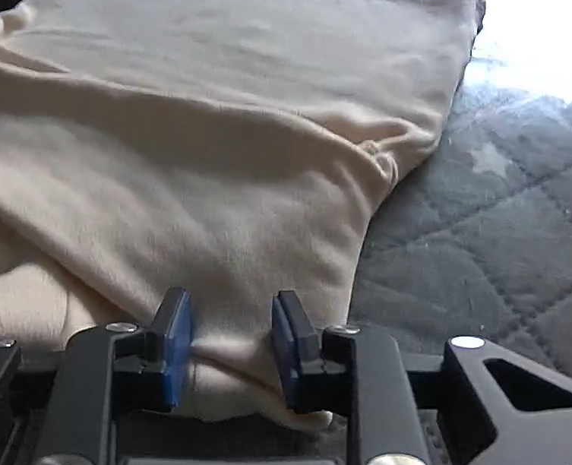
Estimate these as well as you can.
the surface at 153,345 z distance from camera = 10.1 centimetres.
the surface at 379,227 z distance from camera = 22.2 centimetres.
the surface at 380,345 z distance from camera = 9.4 centimetres.
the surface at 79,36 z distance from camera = 30.4 centimetres.
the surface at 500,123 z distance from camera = 27.3 centimetres.
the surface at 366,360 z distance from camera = 8.9 centimetres.
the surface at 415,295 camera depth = 20.1 centimetres.
